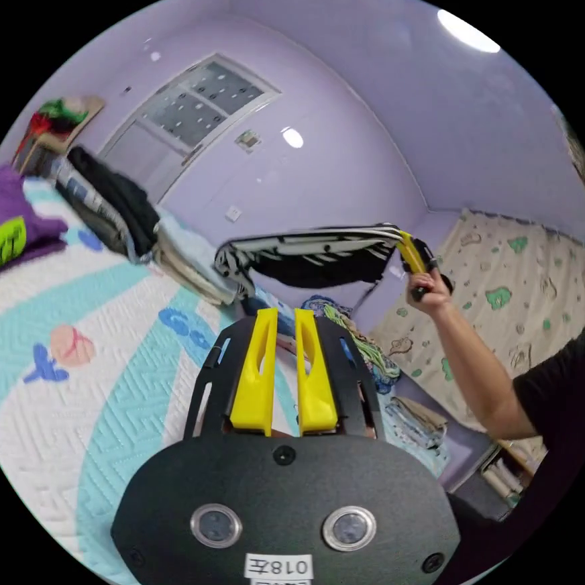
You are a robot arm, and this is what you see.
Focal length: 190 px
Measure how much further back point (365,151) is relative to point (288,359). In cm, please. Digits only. 109
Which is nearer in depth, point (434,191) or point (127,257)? point (127,257)
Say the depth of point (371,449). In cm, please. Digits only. 4
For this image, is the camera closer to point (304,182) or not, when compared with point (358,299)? yes
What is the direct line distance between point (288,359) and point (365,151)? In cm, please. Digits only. 236
